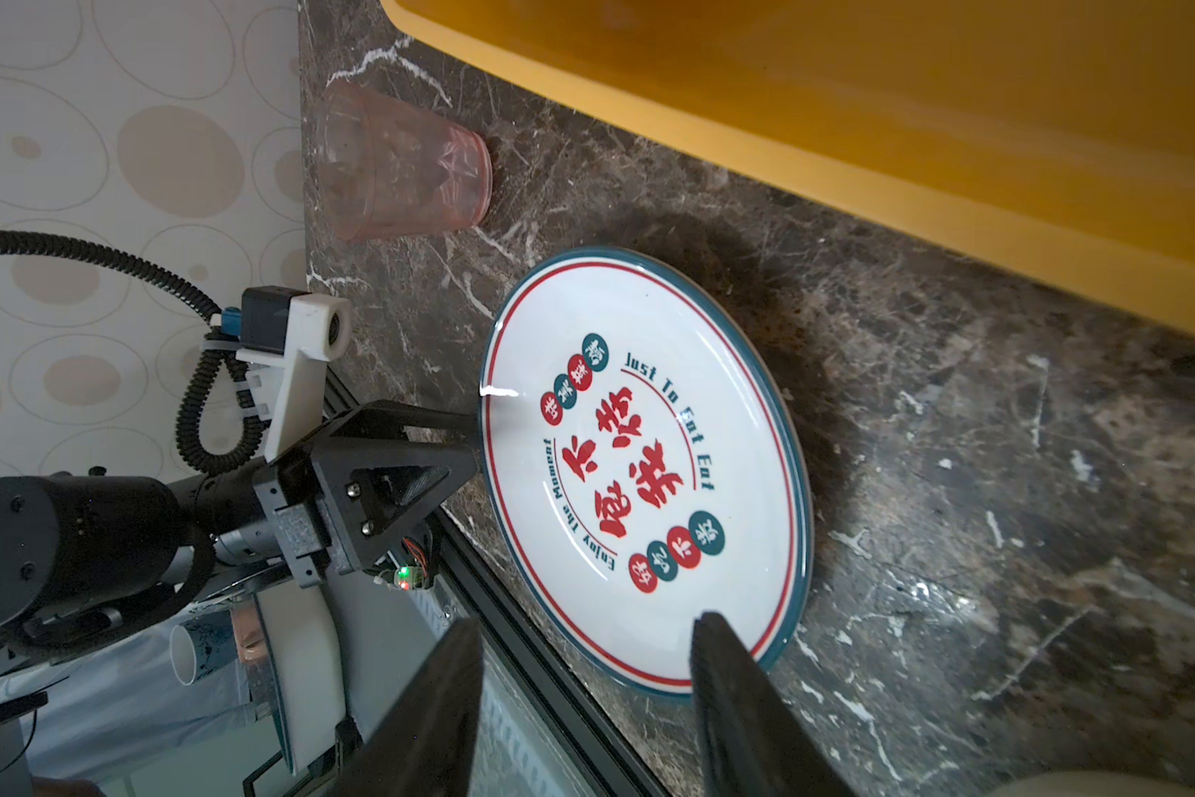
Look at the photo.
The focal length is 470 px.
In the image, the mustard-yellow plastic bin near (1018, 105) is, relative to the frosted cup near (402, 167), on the right.
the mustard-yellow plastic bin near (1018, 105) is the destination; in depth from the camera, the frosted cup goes closer
